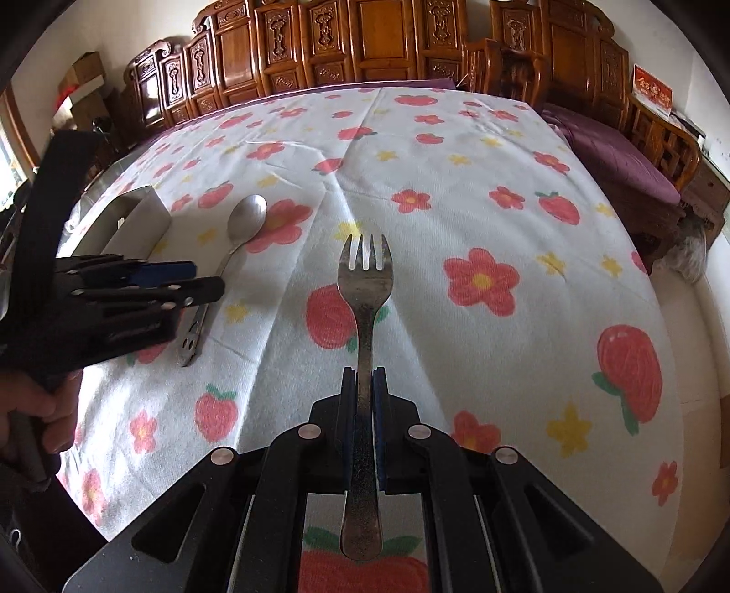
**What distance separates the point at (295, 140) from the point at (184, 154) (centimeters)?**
27.8 centimeters.

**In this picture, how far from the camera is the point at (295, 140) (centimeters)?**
33.4 centimeters.

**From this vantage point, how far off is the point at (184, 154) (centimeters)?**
40.9 centimeters.

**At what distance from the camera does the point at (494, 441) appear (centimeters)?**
12.5 centimeters.

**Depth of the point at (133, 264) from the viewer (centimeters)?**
15.3 centimeters.

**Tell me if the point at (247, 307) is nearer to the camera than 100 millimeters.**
Nope.

